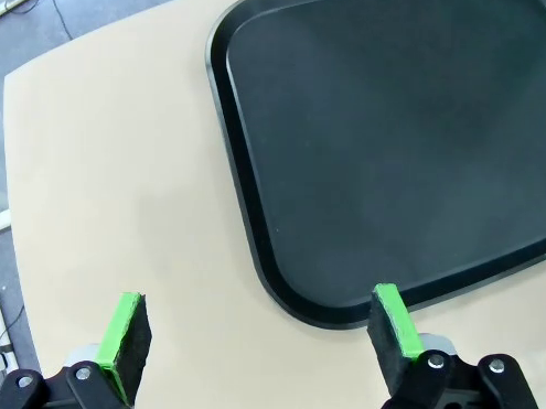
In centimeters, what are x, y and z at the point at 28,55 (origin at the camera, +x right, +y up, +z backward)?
(-100.6, 60.7, -134.6)

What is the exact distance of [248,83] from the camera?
0.970 ft

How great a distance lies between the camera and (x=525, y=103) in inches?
11.01

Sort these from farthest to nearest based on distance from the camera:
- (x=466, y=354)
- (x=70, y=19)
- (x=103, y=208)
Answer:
(x=70, y=19) > (x=103, y=208) > (x=466, y=354)

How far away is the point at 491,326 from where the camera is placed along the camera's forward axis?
0.261 meters

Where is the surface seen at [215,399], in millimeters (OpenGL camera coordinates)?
(-41, -143, -267)

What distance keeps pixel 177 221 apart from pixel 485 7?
0.325 m

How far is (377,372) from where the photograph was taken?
0.263m

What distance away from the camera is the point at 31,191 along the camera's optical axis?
299 mm

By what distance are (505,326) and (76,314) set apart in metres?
0.333

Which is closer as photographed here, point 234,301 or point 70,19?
point 234,301

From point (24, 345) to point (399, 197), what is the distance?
1426 mm

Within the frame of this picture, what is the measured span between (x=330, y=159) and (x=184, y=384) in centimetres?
19.7

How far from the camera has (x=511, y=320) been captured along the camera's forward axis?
0.261 meters

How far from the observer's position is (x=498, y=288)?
265 millimetres

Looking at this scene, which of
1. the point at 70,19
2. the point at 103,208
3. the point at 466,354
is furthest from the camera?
the point at 70,19

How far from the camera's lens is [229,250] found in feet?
0.927

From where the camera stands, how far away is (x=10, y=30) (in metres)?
1.380

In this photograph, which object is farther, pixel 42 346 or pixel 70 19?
pixel 70 19

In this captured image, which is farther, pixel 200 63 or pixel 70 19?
pixel 70 19

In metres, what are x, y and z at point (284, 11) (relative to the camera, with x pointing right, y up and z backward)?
(0.010, 0.159, -0.303)

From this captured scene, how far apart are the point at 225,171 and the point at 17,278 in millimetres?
1313

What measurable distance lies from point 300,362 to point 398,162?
6.26 inches
